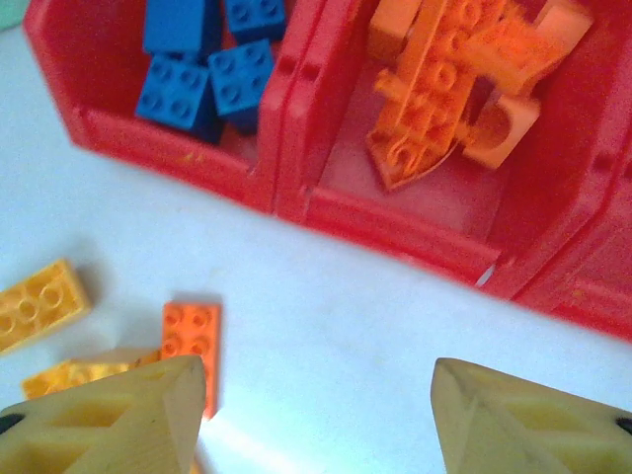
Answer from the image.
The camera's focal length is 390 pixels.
viewer distance to the blue bricks at (x=197, y=84): 7.6 inches
distance from fingertips to the red tray at (x=395, y=222): 3.9 inches
Cam-frame gripper up/down to face the blue bricks at (x=197, y=84): Up
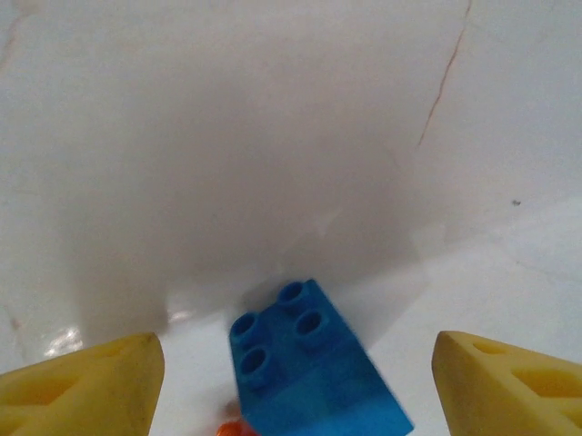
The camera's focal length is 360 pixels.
viewer distance to the blue brick at (x=309, y=368): 3.2 inches
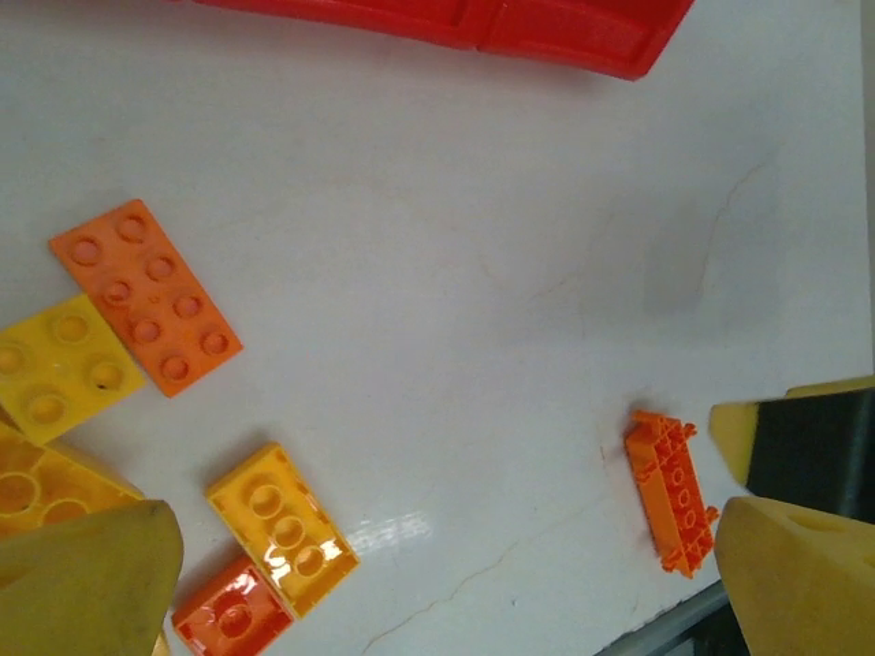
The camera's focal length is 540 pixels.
viewer distance to the yellow-orange brick at (x=283, y=526): 8.1 inches
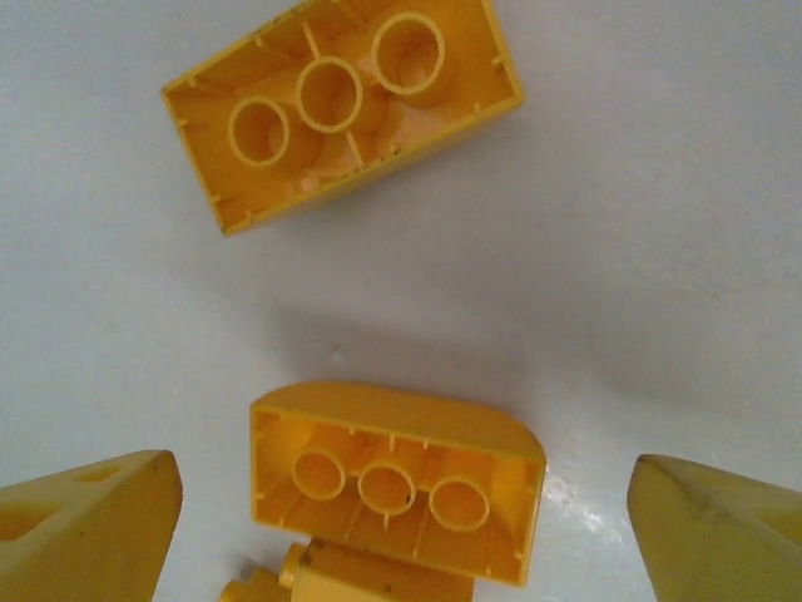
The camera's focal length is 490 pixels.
viewer distance to the curved lego: 4.3 inches
